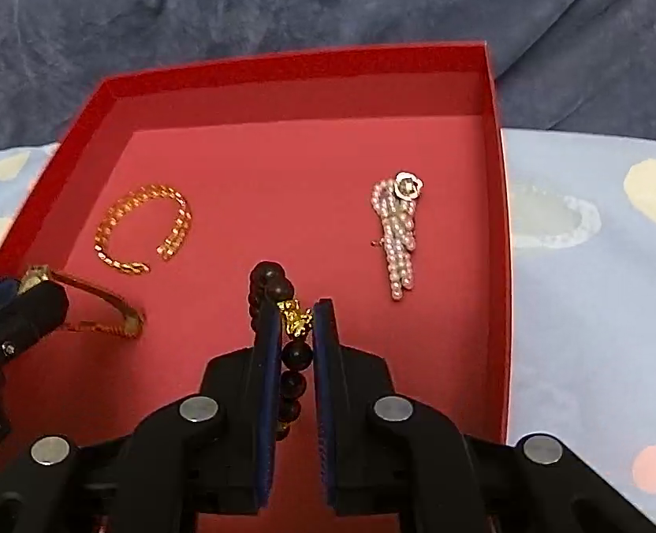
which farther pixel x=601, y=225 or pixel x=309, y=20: pixel x=309, y=20
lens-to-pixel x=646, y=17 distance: 47.8 centimeters
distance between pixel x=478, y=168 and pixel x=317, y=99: 9.9 centimeters
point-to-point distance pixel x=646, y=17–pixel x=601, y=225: 49.6 centimeters
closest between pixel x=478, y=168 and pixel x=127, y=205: pixel x=478, y=168
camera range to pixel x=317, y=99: 26.5 centimeters
